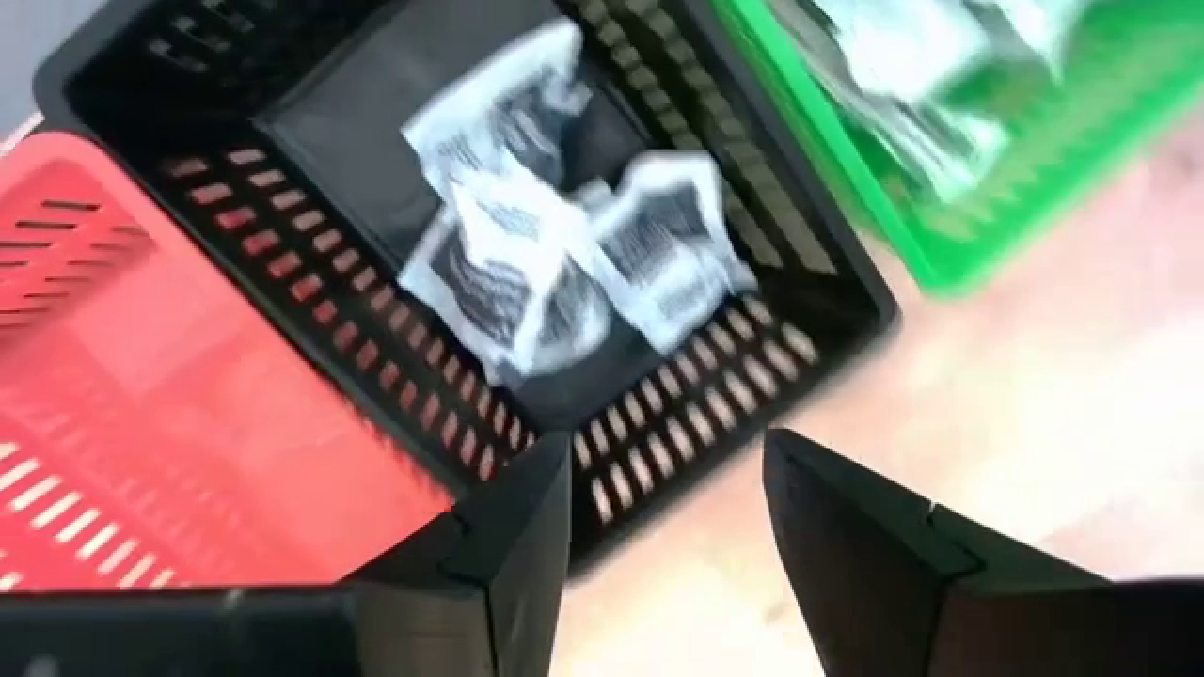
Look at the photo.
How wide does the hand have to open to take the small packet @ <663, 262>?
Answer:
Somewhere near 4.1 centimetres.
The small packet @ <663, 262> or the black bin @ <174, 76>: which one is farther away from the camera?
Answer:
The small packet is more distant.
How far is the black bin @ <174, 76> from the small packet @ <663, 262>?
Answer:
Around 12.4 centimetres.
